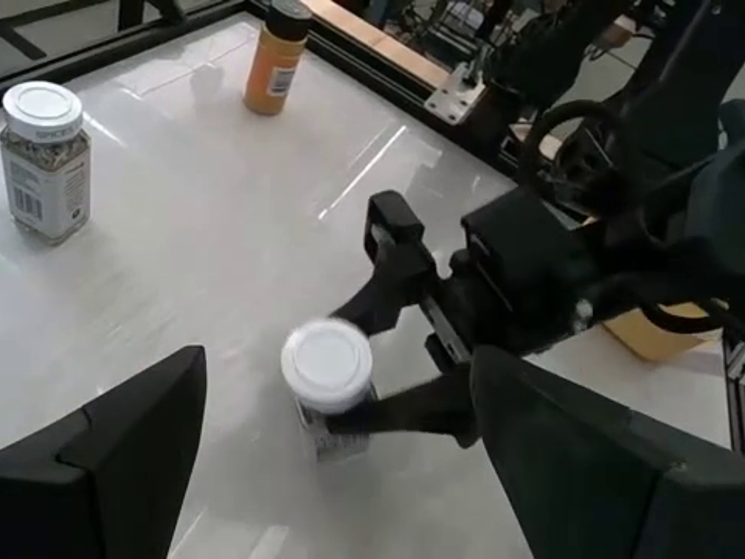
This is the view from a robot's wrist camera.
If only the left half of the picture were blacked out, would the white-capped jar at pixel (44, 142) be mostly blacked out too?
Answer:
yes
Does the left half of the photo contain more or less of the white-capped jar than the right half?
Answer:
more
